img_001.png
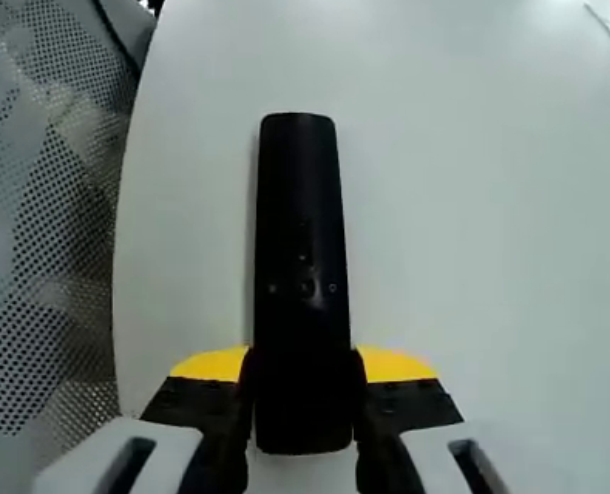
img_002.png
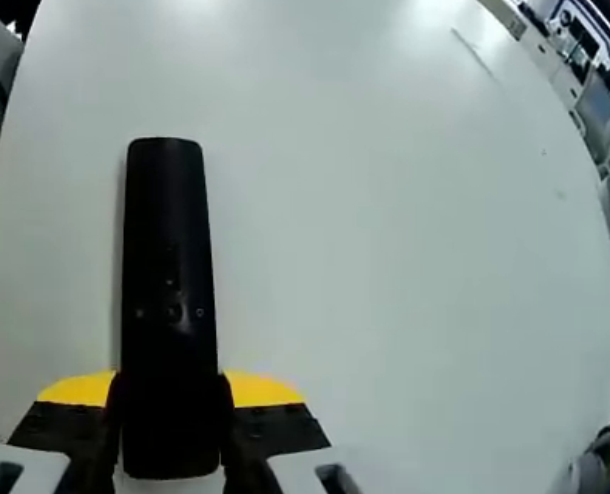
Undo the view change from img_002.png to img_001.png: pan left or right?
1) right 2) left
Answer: 1
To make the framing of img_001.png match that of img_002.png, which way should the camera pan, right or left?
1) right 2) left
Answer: 1
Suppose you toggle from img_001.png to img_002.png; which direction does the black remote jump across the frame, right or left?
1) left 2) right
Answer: 1
